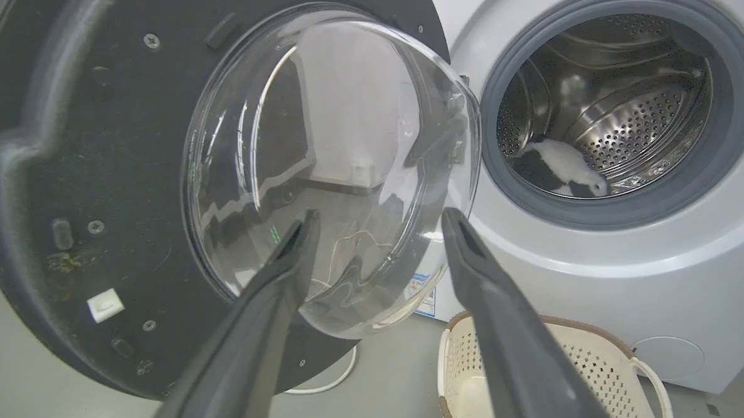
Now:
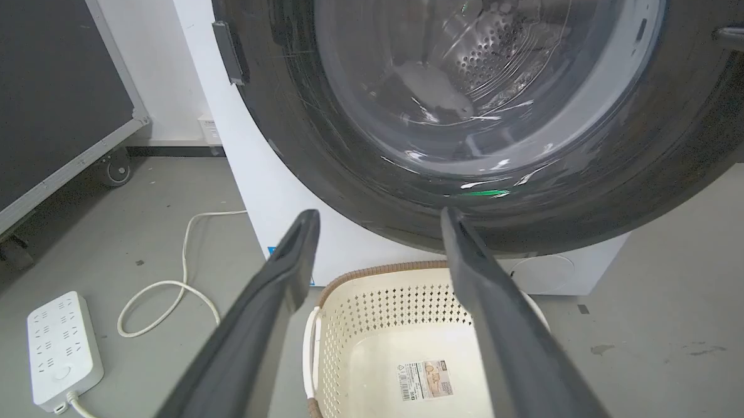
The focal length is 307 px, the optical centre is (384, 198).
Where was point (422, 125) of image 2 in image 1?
[555, 195]
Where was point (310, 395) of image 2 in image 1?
[441, 394]
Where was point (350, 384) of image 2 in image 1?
[459, 411]
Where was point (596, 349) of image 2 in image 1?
out of view
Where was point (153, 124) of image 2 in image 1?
[316, 164]
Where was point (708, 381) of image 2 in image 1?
out of view
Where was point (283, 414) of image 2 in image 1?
out of view
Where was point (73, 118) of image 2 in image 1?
[272, 153]
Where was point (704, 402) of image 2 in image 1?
out of view
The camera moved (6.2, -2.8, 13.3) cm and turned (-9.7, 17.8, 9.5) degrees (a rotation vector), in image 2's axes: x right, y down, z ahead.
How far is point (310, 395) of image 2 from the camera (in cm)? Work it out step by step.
Match in image 1: (441, 394)
Lens distortion: small
Without the rotation = (441, 394) rotated by (9.7, -17.8, -9.5) degrees = (369, 321)
Shift in y = 321 - 395 = -74 px
Pixels from centre = 321 - 198 = 123 px
Depth = (focal length · move down - pixels from centre · move ahead) / shift = (307 · (-2.8) - 123 · 13.3) / (-74) = (-859.6 - 1635.9) / (-74) = -2495.5 / (-74) = 33.7 cm
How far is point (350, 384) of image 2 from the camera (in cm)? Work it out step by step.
Match in image 1: (459, 411)
Lens distortion: small
Without the rotation = (459, 411) rotated by (9.7, -17.8, -9.5) degrees = (386, 330)
Shift in y = 330 - 384 = -54 px
Pixels from centre = 330 - 198 = 132 px
Depth = (focal length · move down - pixels from centre · move ahead) / shift = (307 · (-2.8) - 132 · 13.3) / (-54) = (-859.6 - 1755.6) / (-54) = -2615.2 / (-54) = 48.4 cm
